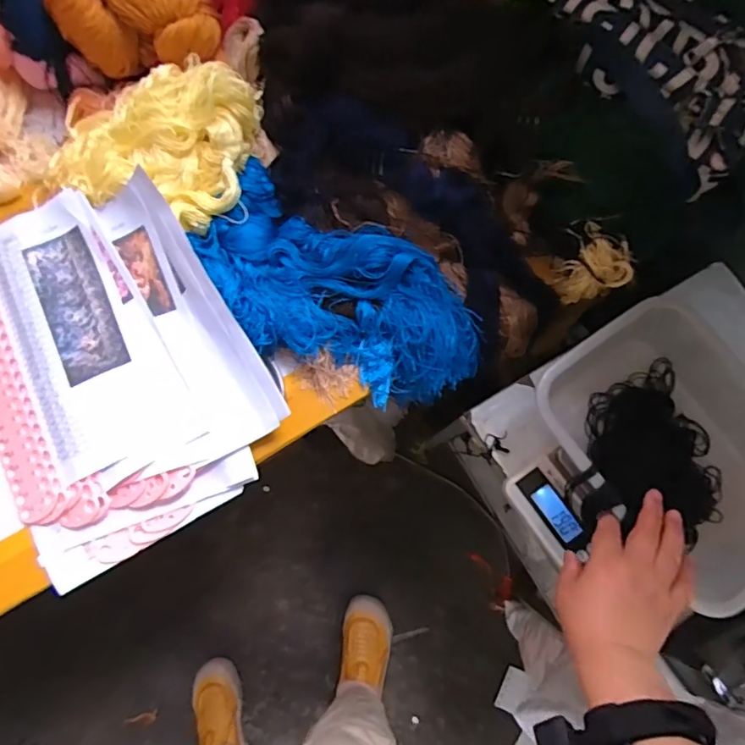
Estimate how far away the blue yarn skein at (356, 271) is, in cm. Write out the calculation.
Edges: (191, 233), (463, 380)
Real span ~ 32.8 cm
Apparent span = sqrt((463 - 191)**2 + (380 - 233)**2) = 309 px
Focal length ~ 510 px
Distance from the camera = focal length * real span / apparent span = 510 * 32.8 / 309 = 54.1 cm
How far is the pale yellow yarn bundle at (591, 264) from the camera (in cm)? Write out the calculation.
Edges: (592, 221), (592, 299)
Real span ~ 8.6 cm
Apparent span = 299 - 221 = 78 px
Distance from the camera = focal length * real span / apparent span = 510 * 8.6 / 78 = 56.2 cm
